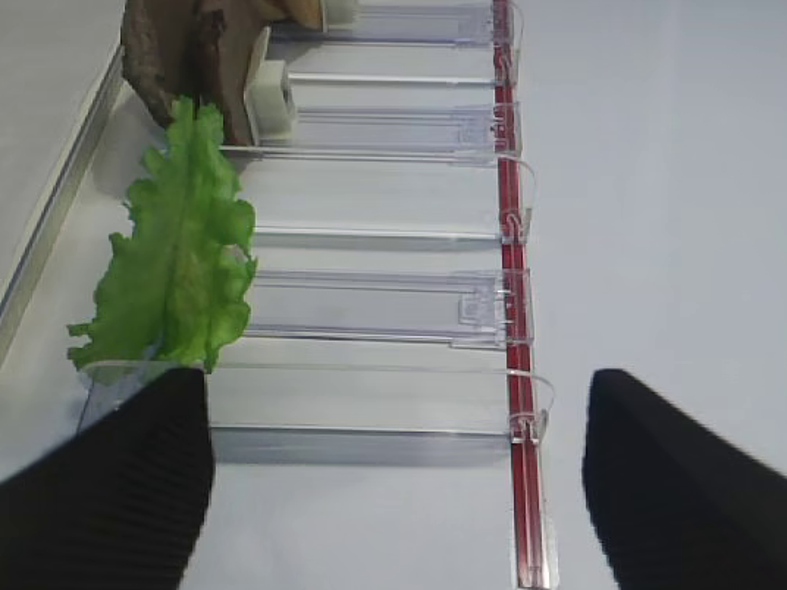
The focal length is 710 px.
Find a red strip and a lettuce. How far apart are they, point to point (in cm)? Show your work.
Red strip: at (524, 454), depth ≈ 29.4 cm
Lettuce: at (169, 294), depth ≈ 28.5 cm
Gap across the image ≈ 15.7 cm
Depth gap = 29.4 − 28.5 = 0.9 cm
Distance = √(gap across the image² + depth gap²) = √(15.7² + 0.9²) = 15.7 cm
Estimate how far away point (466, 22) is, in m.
0.464
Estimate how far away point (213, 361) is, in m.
0.248
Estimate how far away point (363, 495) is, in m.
0.285
